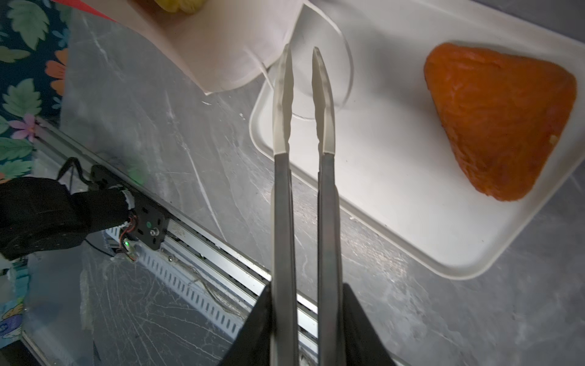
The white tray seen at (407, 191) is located 179 millimeters from the end effector's fingertips.
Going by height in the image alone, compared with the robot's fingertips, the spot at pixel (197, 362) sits lower.
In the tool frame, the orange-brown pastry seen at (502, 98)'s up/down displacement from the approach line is 67 millimeters up.
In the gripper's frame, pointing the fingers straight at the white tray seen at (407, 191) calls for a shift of 114 millimeters right and 29 millimeters down.
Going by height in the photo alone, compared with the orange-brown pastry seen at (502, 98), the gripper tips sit lower.
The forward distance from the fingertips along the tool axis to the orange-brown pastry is 105 millimeters.
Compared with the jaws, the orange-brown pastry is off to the right.
